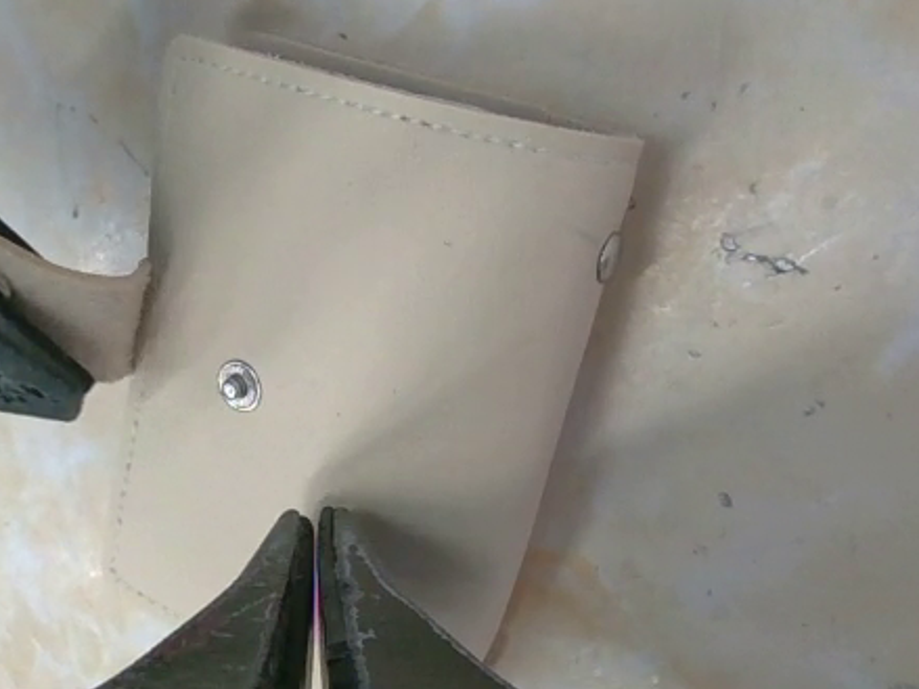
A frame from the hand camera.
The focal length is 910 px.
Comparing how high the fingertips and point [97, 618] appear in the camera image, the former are higher.
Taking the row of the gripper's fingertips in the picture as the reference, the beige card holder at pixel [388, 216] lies above it.
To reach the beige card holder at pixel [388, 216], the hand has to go right.
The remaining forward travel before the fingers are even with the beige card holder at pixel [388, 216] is 2 centimetres.
